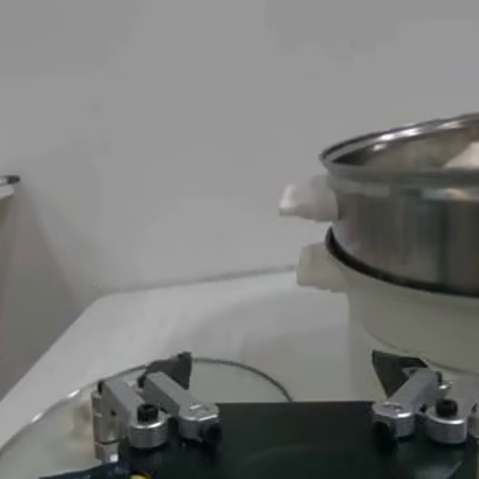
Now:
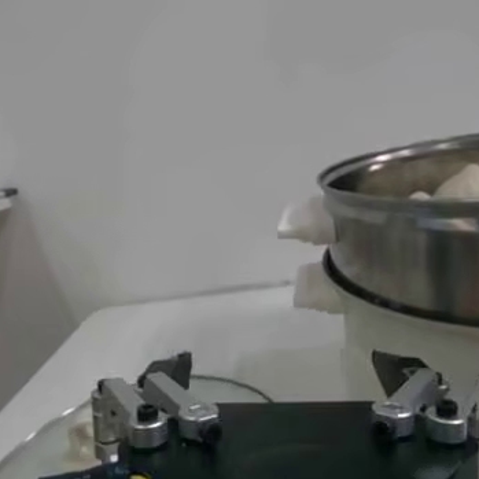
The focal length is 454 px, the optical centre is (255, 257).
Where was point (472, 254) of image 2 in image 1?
[477, 224]
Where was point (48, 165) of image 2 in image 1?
[50, 151]
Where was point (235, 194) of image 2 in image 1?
[237, 179]
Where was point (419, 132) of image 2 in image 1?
[421, 117]
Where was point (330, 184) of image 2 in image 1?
[332, 161]
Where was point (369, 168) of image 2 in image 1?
[373, 147]
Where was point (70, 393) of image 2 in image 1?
[74, 377]
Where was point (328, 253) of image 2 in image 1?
[331, 231]
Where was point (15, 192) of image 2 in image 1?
[17, 179]
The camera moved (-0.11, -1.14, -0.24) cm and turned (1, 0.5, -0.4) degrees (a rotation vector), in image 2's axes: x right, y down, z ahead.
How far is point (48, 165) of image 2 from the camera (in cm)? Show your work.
Match in image 1: (50, 151)
Lens distortion: small
Without the rotation = (50, 151) rotated by (-1, -0.5, 0.4) degrees = (47, 157)
Parallax in y = 157 - 165 = -8 px, too small to triangulate
Depth by eye ≈ 72.9 cm
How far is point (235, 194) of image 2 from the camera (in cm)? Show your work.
Match in image 1: (237, 179)
Lens distortion: small
Without the rotation = (237, 179) rotated by (-1, -0.5, 0.4) degrees = (234, 187)
Parallax in y = 187 - 194 = -7 px, too small to triangulate
Depth by eye ≈ 71.9 cm
